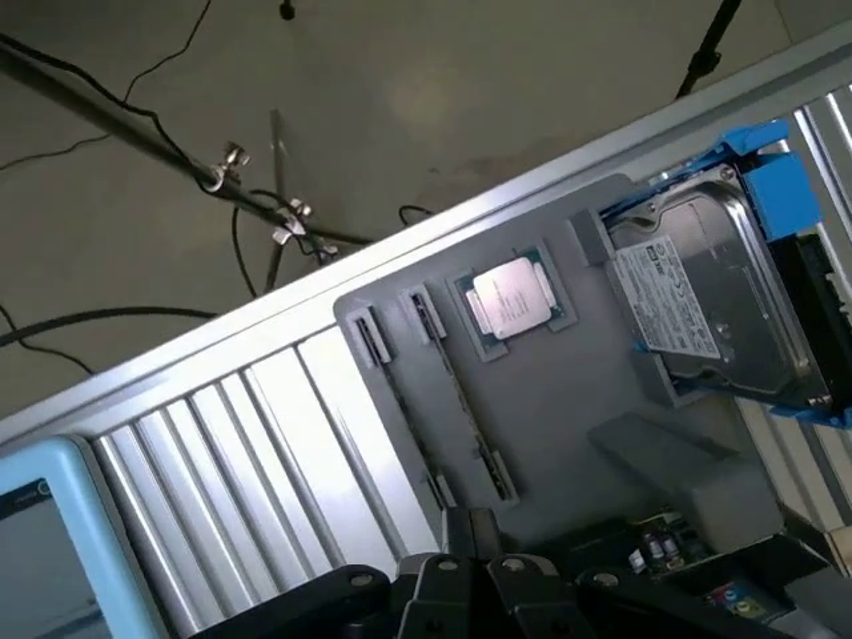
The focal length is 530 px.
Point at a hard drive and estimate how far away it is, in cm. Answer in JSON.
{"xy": [694, 272], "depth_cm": 22.9}
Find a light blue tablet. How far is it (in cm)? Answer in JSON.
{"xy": [72, 585], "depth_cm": 31.0}
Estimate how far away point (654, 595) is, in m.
0.10
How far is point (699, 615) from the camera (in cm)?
9.0
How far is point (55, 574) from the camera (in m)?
0.31
